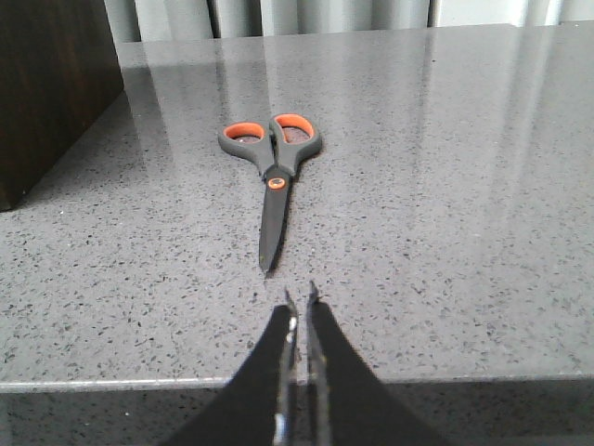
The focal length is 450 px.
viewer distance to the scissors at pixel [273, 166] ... 30.6 centimetres.
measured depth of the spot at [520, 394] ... 17.1 centimetres.
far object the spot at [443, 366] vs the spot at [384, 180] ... The spot at [384, 180].
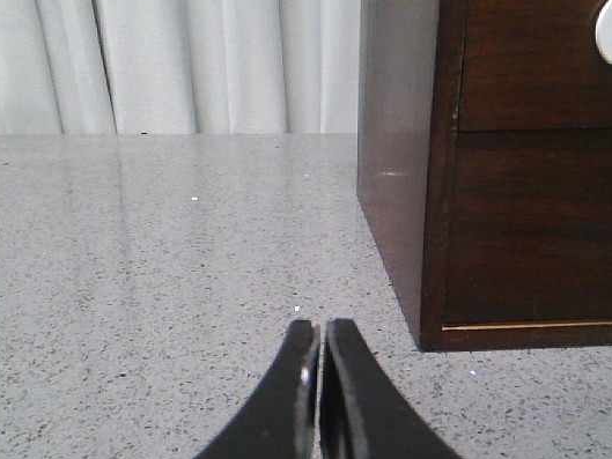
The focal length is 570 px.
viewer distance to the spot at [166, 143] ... 70.7 centimetres.
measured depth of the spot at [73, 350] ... 30.7 centimetres.
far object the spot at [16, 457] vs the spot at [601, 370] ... The spot at [601, 370].
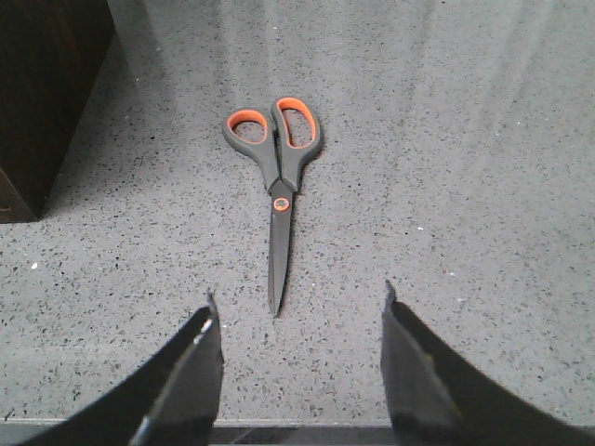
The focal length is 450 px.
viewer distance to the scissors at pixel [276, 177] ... 32.9 centimetres.
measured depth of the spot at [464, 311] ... 27.3 centimetres.
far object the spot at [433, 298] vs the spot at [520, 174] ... The spot at [520, 174].
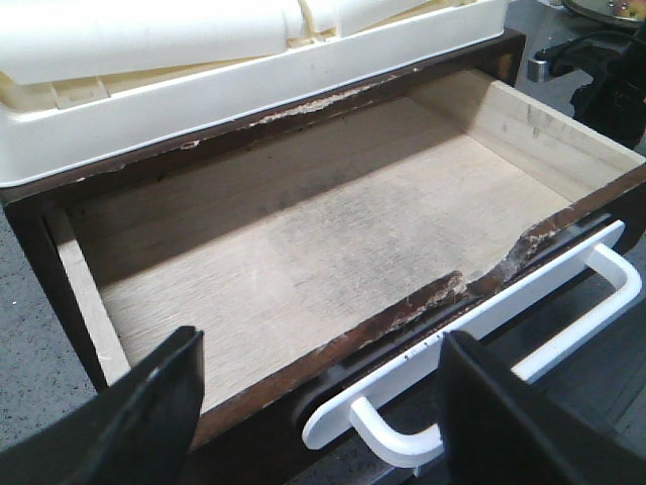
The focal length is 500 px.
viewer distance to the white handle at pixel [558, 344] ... 22.0 centimetres.
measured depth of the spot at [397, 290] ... 29.6 centimetres.
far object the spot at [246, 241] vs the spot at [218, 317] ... The spot at [246, 241].
